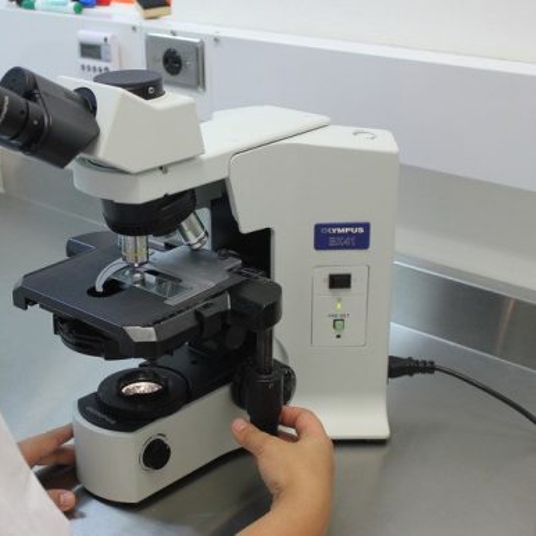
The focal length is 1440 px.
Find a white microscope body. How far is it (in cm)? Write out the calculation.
Position in the image: (306, 261)
Opposite edges: (235, 445), (256, 107)
Apparent size = sqrt((256 - 235)^2 + (445 - 107)^2) = 339 px
Physical size ≈ 33.5 cm
Depth = focal length * physical size / apparent size = 1440 * 33.5 / 339 = 142.3 cm
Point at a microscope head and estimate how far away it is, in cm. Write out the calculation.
Position in the image: (139, 122)
Opposite edges: (59, 81), (203, 152)
Apparent size = sqrt((203 - 59)^2 + (152 - 81)^2) = 161 px
Physical size ≈ 14.4 cm
Depth = focal length * physical size / apparent size = 1440 * 14.4 / 161 = 128.8 cm
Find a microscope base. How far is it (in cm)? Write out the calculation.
Position in the image: (154, 449)
Opposite edges: (78, 475), (245, 415)
Apparent size = sqrt((245 - 78)^2 + (475 - 415)^2) = 177 px
Physical size ≈ 17.3 cm
Depth = focal length * physical size / apparent size = 1440 * 17.3 / 177 = 140.7 cm
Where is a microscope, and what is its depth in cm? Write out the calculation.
Position in the image: (206, 268)
Opposite edges: (18, 68), (347, 439)
Apparent size = sqrt((347 - 18)^2 + (439 - 68)^2) = 496 px
Physical size ≈ 48.6 cm
Depth = focal length * physical size / apparent size = 1440 * 48.6 / 496 = 141.1 cm
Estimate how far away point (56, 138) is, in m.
1.25
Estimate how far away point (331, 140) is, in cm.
142.3
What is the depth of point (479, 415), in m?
1.55
